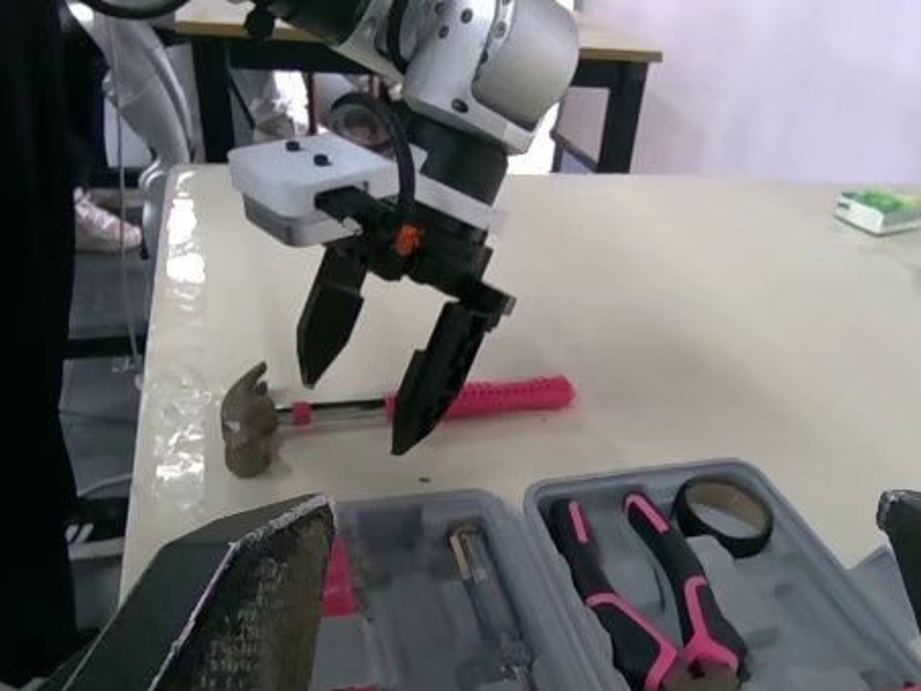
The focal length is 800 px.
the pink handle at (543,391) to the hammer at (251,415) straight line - 149mm
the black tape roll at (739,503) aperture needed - 42mm
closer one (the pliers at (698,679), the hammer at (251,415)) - the pliers
